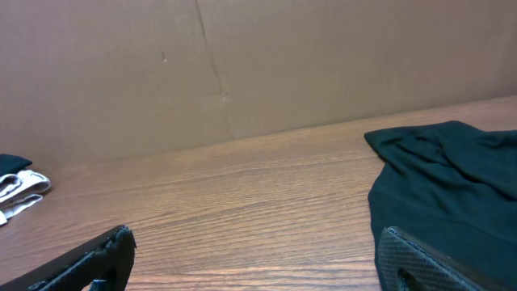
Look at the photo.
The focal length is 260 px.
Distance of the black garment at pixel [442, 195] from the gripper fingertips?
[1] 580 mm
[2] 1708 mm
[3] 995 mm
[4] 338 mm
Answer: [4] 338 mm
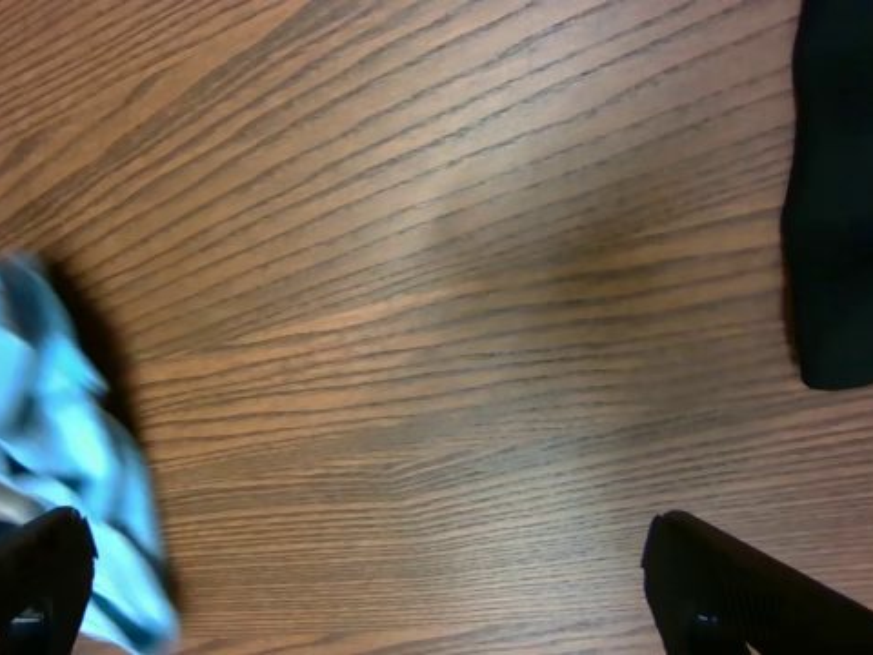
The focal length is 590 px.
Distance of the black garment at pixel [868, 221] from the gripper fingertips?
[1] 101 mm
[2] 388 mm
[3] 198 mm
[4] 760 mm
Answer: [3] 198 mm
